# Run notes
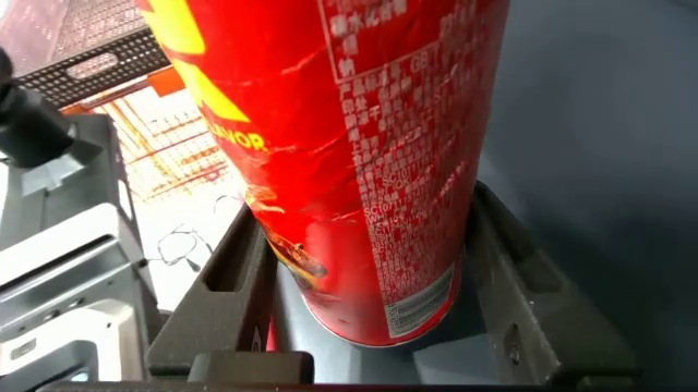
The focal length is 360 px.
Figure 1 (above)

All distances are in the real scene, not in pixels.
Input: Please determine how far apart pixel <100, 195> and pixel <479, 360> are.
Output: Roughly 45.3 centimeters
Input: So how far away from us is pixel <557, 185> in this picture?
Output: Roughly 18.9 centimeters
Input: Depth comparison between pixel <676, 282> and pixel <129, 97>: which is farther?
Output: Pixel <129, 97>
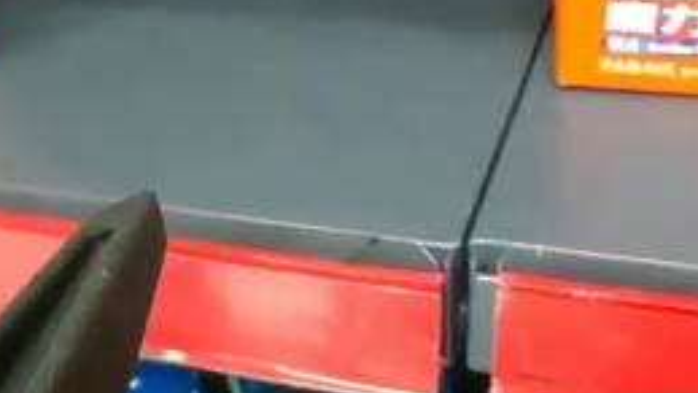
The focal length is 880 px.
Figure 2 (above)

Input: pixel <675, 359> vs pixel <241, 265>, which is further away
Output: Pixel <241, 265>
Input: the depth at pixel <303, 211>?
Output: Roughly 27.0 centimeters
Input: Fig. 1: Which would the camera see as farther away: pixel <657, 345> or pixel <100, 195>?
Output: Pixel <100, 195>
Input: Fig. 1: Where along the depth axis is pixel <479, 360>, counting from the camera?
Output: Roughly 14.7 centimeters
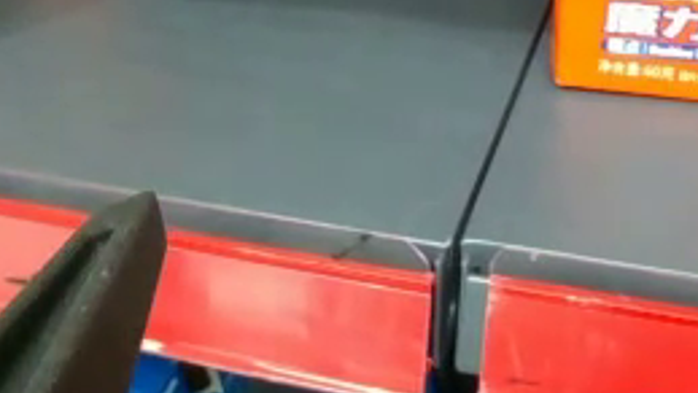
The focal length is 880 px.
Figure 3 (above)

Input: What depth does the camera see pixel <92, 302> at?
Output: Roughly 10.0 centimeters
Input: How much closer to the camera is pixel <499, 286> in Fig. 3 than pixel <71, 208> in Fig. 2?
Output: 6.4 centimeters
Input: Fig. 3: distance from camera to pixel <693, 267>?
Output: Roughly 22.3 centimeters
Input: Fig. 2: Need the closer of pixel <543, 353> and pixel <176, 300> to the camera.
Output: Pixel <543, 353>
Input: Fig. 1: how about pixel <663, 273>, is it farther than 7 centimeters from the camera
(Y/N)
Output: Y
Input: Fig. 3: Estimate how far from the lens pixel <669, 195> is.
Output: Roughly 24.7 centimeters
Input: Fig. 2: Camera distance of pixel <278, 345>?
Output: Roughly 26.8 centimeters
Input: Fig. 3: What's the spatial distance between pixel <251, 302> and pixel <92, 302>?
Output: Roughly 16.3 centimeters
